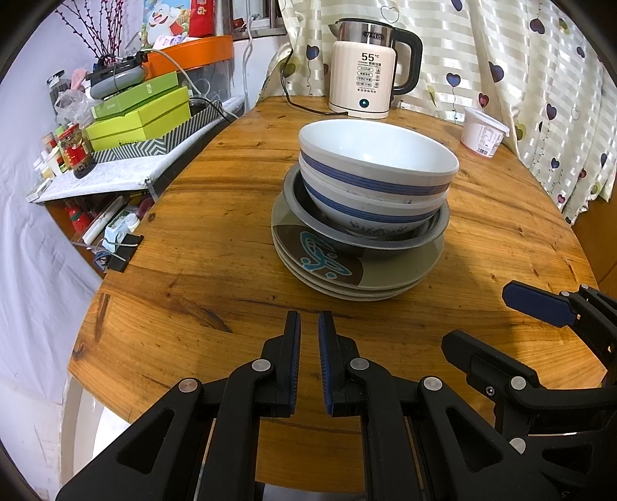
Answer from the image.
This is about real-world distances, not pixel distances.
1. Give an estimate of the distance between point (390, 283) and point (220, 221). Tell me briefly.
It's about 7.0 inches.
2. How much farther away does point (220, 221) sit than point (390, 283)? Tell me briefly.
Approximately 3.3 inches.
3. Point (136, 128) — depth? Tell me briefly.
Looks like 12.3 inches.
4. Relative to the camera, is point (334, 218) farther off than point (130, 251)? Answer yes or no.
no
5. How much distance separates the camera from point (322, 393)? Tell me briefly.
Roughly 5.5 inches.
6. How far from the camera would you say point (286, 271) is? Tell me briefly.
Roughly 7.8 inches from the viewpoint.
7. I'm wondering how far point (334, 218) is from point (286, 271). Tell me briefly.
Around 2.8 inches, point to point.
8. Can you measure point (322, 393) to point (136, 128)? Tell me briefly.
19.9 inches
